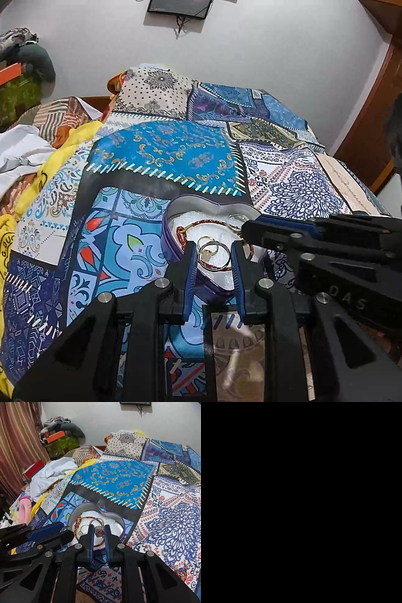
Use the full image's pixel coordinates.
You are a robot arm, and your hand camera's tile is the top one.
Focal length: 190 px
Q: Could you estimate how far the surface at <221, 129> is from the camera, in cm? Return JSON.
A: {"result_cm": 43.9}
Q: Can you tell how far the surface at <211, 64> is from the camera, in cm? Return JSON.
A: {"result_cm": 116.7}
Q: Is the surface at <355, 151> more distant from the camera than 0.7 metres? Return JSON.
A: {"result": true}
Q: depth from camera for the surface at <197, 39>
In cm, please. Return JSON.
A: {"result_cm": 100.0}
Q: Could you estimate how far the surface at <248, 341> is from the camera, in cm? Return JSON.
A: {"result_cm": 11.9}
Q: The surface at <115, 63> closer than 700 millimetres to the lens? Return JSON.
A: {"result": false}
